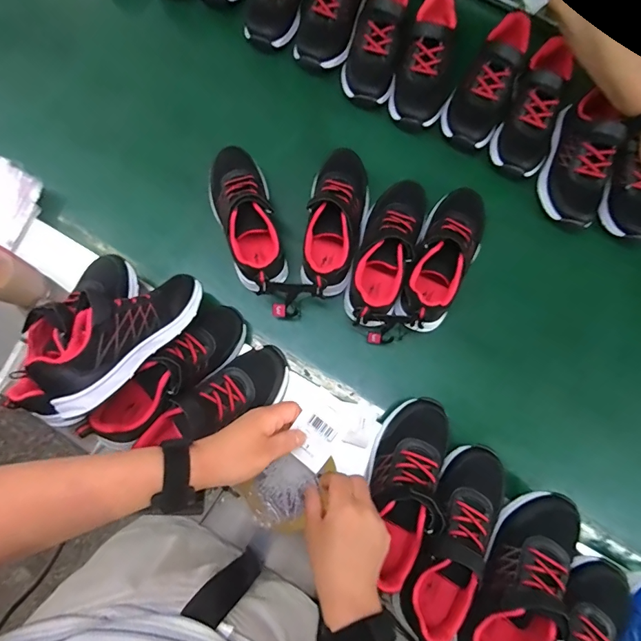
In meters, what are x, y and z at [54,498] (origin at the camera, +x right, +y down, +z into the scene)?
(-0.194, 0.130, 0.296)

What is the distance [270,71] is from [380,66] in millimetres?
192

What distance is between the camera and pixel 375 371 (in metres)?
0.641

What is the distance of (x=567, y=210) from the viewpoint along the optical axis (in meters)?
0.654

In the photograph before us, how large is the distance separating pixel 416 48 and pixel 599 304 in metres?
0.519

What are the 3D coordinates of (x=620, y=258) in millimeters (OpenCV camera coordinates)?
(498, -103, 674)

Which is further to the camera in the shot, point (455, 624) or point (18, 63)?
point (18, 63)

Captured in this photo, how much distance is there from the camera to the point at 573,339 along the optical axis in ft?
2.270

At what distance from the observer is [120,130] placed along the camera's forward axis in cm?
73.3

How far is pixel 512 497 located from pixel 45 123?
100.3 centimetres

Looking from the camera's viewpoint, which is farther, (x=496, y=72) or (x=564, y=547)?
(x=496, y=72)

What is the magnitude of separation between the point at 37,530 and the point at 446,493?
43.5 centimetres

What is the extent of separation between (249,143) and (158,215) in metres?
0.200

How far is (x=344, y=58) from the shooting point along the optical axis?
2.329 ft

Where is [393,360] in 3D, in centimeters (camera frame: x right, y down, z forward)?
(11.5, 6.2, 64.1)

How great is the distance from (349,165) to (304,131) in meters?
0.146

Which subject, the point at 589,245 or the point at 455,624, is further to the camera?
the point at 589,245

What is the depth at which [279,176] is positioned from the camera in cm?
71.5

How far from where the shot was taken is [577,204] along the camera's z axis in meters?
0.646

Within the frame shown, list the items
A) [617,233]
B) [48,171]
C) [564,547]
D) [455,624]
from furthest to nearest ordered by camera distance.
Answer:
[48,171]
[617,233]
[564,547]
[455,624]

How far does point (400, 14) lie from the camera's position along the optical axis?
664mm

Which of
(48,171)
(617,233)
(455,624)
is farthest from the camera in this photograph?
(48,171)

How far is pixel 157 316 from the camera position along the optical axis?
51.2 cm
